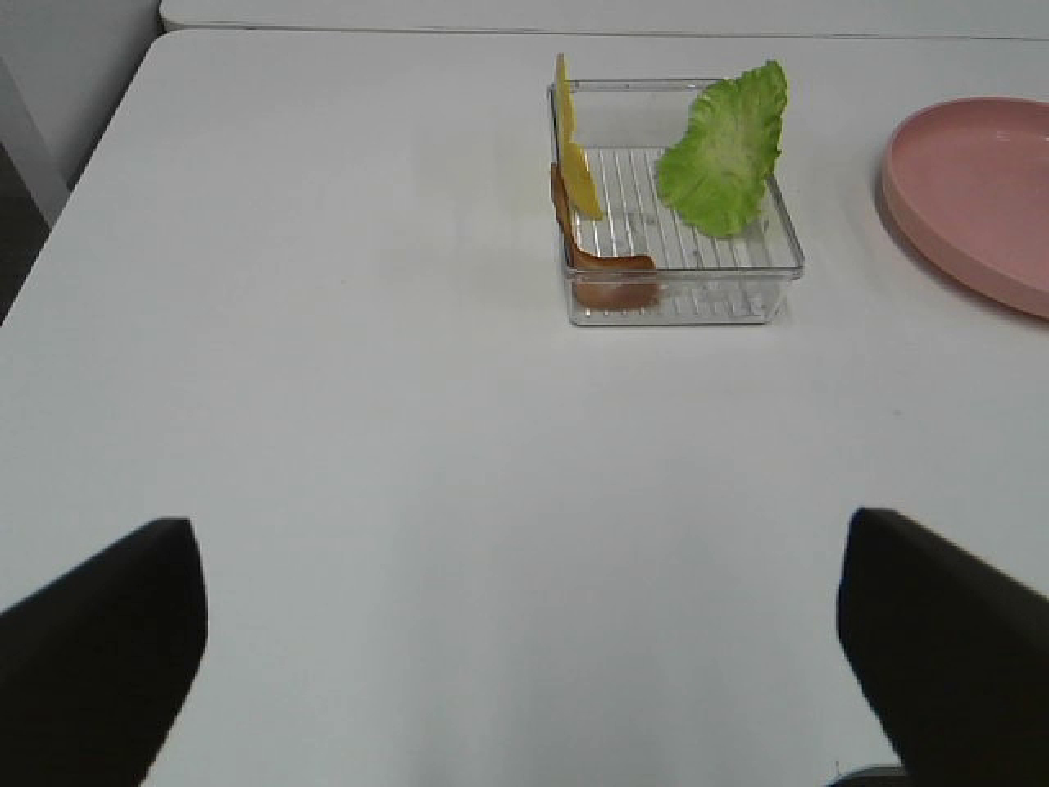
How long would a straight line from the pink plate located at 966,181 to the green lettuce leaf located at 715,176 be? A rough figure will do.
It comes to 19 cm.
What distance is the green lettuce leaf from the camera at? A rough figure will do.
Roughly 51 cm from the viewpoint.
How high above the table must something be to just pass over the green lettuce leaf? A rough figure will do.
It reaches 8 cm.
